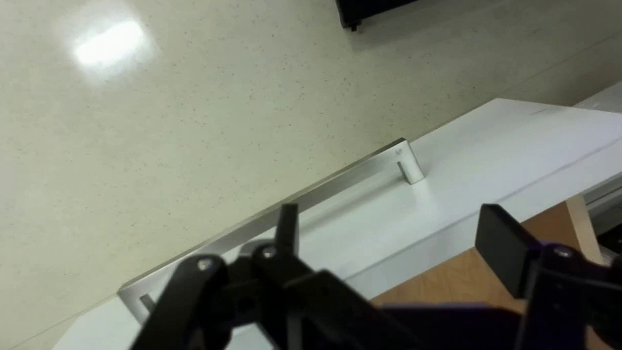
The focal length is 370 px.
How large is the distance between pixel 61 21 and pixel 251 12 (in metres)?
0.465

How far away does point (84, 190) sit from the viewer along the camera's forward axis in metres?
1.060

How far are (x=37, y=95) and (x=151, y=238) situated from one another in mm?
477

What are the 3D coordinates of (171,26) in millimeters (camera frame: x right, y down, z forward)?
(-351, -375, 955)

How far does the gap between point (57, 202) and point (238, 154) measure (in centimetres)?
52.6

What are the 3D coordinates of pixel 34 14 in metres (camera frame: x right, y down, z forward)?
(-0.674, -0.393, 0.931)

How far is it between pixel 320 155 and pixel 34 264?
2.952 feet

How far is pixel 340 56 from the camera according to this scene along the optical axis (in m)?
1.007

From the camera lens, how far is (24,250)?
3.616 feet

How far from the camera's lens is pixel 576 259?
4.47 inches

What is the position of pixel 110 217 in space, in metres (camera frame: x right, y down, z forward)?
(-0.576, 0.123, 1.087)

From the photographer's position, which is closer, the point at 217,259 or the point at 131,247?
the point at 217,259

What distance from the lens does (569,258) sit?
113 millimetres

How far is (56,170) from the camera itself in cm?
104.2

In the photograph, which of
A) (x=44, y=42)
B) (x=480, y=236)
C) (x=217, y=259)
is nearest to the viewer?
(x=217, y=259)

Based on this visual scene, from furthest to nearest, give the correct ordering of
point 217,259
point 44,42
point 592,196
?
point 44,42
point 592,196
point 217,259

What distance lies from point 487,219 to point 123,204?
1.109 metres

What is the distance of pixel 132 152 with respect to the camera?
103.8cm

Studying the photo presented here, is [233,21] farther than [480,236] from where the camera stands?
Yes

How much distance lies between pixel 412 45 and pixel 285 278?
1036 millimetres

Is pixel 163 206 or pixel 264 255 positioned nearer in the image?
pixel 264 255

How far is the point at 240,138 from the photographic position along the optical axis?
1.044 m

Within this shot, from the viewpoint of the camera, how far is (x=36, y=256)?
3.638 feet
